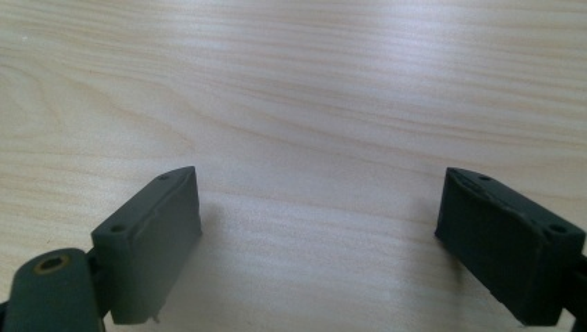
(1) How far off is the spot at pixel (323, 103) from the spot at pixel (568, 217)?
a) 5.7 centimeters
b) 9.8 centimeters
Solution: b) 9.8 centimeters
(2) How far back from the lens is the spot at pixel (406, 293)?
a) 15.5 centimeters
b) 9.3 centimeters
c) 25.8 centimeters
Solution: b) 9.3 centimeters
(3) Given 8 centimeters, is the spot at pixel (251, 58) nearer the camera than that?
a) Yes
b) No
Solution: b) No
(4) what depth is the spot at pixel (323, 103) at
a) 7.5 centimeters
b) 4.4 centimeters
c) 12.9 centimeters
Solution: c) 12.9 centimeters
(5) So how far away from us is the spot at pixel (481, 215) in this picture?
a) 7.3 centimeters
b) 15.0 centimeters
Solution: a) 7.3 centimeters
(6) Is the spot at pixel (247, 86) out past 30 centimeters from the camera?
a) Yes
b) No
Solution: b) No
